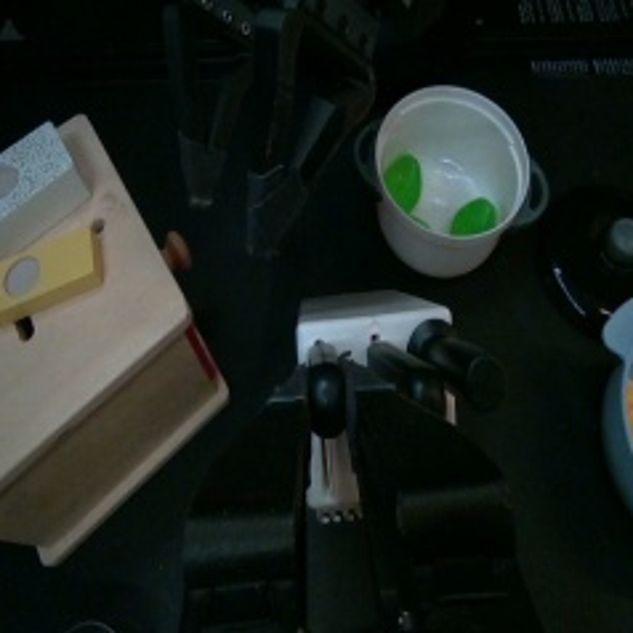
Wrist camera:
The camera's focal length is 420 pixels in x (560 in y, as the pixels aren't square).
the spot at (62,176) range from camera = 24.0 cm
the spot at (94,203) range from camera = 25.4 cm
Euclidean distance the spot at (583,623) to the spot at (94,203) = 36.4 cm
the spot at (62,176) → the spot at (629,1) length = 57.5 cm
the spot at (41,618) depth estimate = 27.4 cm
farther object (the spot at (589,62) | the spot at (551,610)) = The spot at (589,62)
